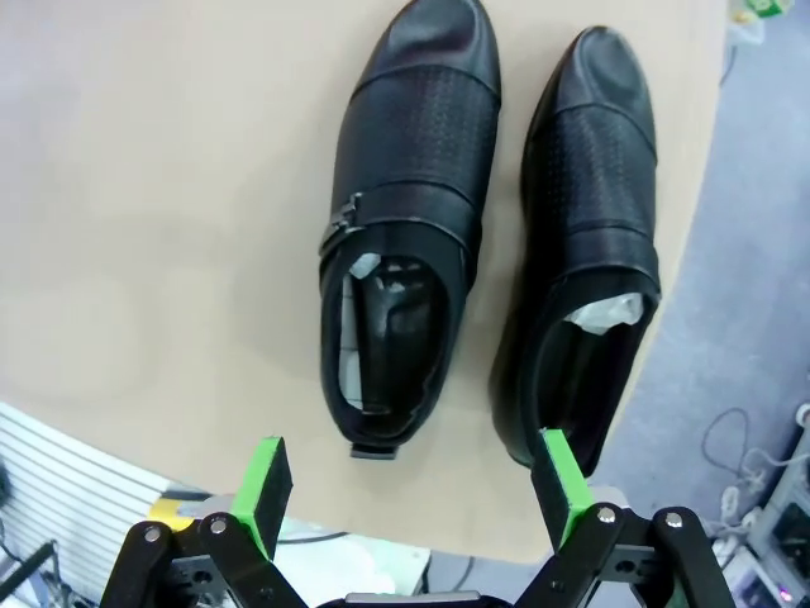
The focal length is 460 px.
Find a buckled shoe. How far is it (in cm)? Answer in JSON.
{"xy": [403, 228], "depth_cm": 19.7}
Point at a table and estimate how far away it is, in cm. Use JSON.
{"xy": [153, 190], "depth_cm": 28.4}
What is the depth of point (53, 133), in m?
0.270
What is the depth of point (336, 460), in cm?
33.7
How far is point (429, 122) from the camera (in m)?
0.218
